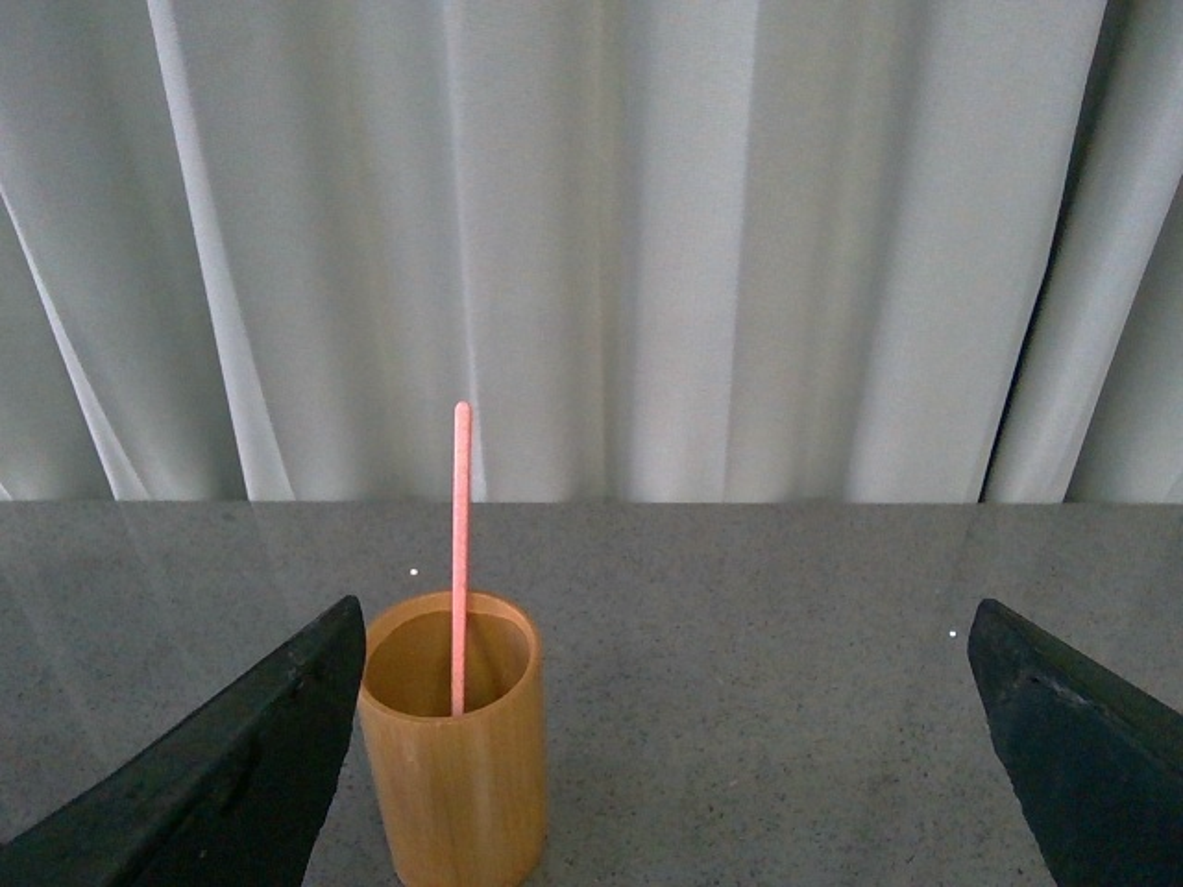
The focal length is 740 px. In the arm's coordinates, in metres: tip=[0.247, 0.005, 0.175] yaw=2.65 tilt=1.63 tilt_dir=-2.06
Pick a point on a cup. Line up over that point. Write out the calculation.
Cup: at (457, 780)
Going straight down, the gripper lands: below the picture
Error right in the picture ~ -0.068 m
Error up in the picture ~ 0.128 m
Picture right, in the arm's axes = (cos(yaw), sin(yaw)) = (cos(2.65), sin(2.65)) = (-0.882, 0.472)
Picture up, in the arm's axes = (-sin(yaw), cos(yaw)) = (-0.472, -0.882)
Move = error right * picture right + error up * picture up = -0.068 * (-0.882, 0.472) + 0.128 * (-0.472, -0.882) = (0.000, -0.145) m
Target = tip + move = (0.247, 0.005) + (0.000, -0.145) = (0.247, -0.140) m
Length of the move = sqrt(0.000**2 + (-0.145)**2) = 0.145 m
Lined up before moving (within 0.02 m)? 0.145 >= 0.02, so no
